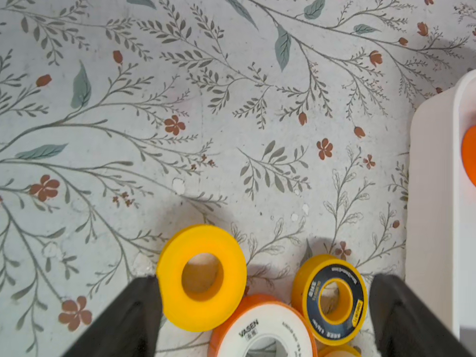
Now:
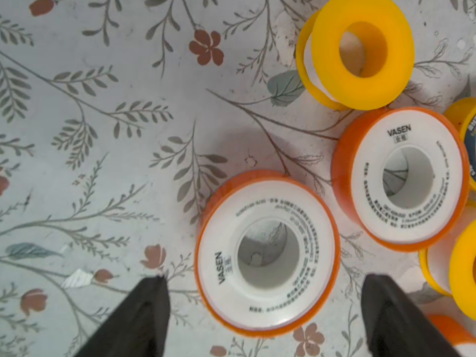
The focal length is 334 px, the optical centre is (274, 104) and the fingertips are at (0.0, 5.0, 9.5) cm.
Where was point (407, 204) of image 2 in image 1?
out of view
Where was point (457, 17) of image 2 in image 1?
[286, 197]
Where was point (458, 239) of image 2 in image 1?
out of view
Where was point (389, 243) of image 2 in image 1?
out of view
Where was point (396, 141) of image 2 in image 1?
[248, 339]
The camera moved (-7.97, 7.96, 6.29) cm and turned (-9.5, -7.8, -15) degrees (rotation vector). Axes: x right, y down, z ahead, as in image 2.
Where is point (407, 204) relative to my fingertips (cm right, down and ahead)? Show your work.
Match in image 1: out of view, so can't triangulate
Estimated depth ≈ 18.3 cm
Right of the camera ≈ 7.3 cm
Down from the camera ≈ 5.1 cm
From the fingertips = (right, down, depth) - fingertips = (7.3, 5.1, 18.3) - (0.0, 5.0, 9.5) = (7.3, 0.1, 8.8) cm
Is that point where the fingertips would close? no
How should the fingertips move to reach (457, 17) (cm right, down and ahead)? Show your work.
Match in image 1: (286, 197)
Lens distortion: small
Without the rotation = (286, 197) rotated by (9.5, 7.8, 15) degrees = (313, 146)
Shift in x = 313 - 457 = -144 px
Pixels from centre = 313 - 274 = 39 px
Depth = (focal length · move right - pixels from centre · move ahead) / shift = (334 · (-7.97) - 39 · 6.29) / (-144) = (-2661.98 - 245.31) / (-144) = -2907.29 / (-144) = 20.2 cm
Right of the camera ≈ 11.2 cm
Down from the camera ≈ -5.0 cm
From the fingertips = (right, down, depth) - fingertips = (11.2, -5.0, 20.2) - (0.0, 5.0, 9.5) = (11.2, -10.0, 10.7) cm
Is that point where the fingertips would close? no
